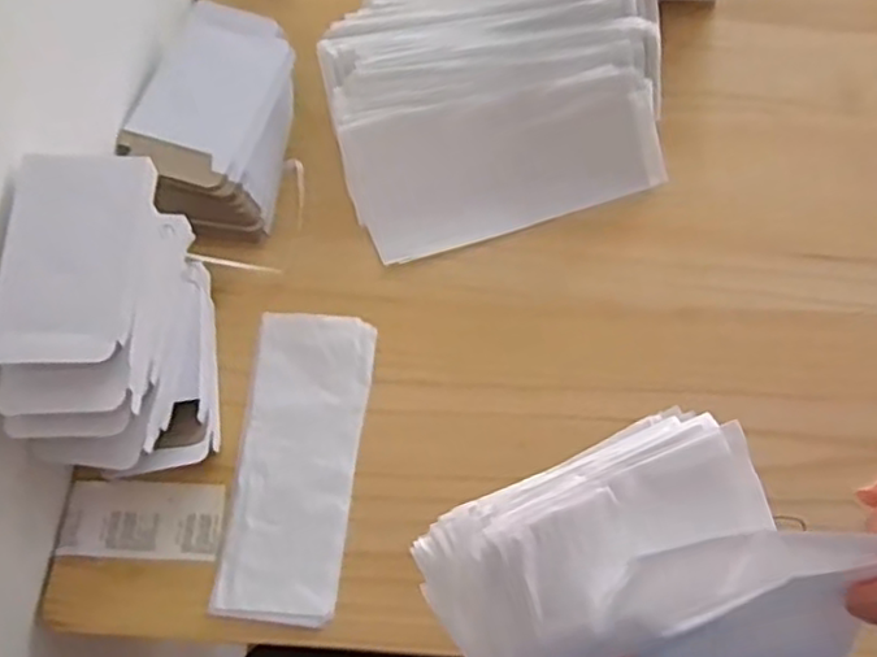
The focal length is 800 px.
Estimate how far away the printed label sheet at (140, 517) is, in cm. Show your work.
Edges: (62, 517), (223, 523)
Actual size ≈ 12.5 cm
Size in the image = √((223 − 62)² + (523 − 517)²) = 161 px
Distance from the camera = focal length × actual size ÷ size in the image = 800 × 12.5 ÷ 161 = 62.1 cm
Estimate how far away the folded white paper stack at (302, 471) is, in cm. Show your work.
Edges: (320, 314), (269, 623)
Actual size ≈ 24.7 cm
Size in the image = √((320 − 269)² + (623 − 314)²) = 313 px
Distance from the camera = focal length × actual size ÷ size in the image = 800 × 24.7 ÷ 313 = 63.1 cm
